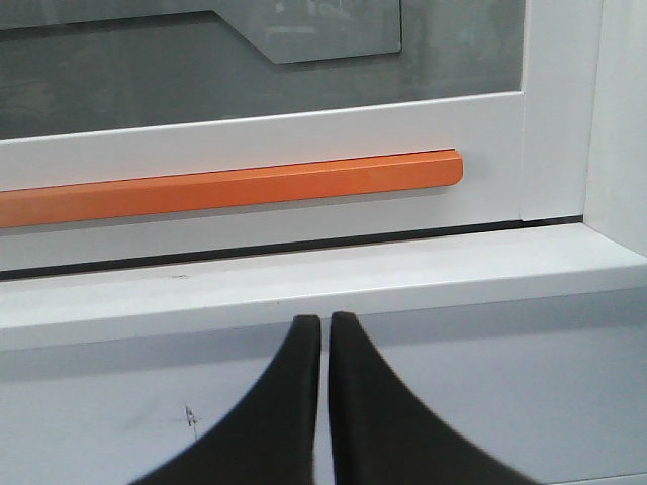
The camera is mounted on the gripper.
Question: Estimate the camera's range to the spot at <27, 439>. Reply in plain English.
Answer: Roughly 15.5 inches from the viewpoint.

Question: What's the camera depth reading for the spot at <519, 435>? Reply in plain English.
Answer: I'd say 16.5 inches.

Question: How far is the spot at <427, 320> from where the picture was taken? Reply in plain English.
Answer: The spot at <427, 320> sits about 15.0 inches away.

Question: What's the distance from my viewpoint to the spot at <118, 345>? Reply in plain English.
Answer: About 14.6 inches from the camera.

Question: Checking: how far is the spot at <571, 446> from my camera right now? Reply in plain English.
Answer: Close to 16.6 inches.

Question: is the spot at <106, 241> closer than 8 inches to the camera
True or false?
Answer: false

Question: Depth estimate for the spot at <242, 366>, please. Reply in plain English.
Answer: Maybe 15.1 inches.

Question: How far apart are the spot at <27, 439> and the spot at <519, 435> in real space, point to point? Reply in plain English.
Answer: Roughly 15.6 inches in a straight line.

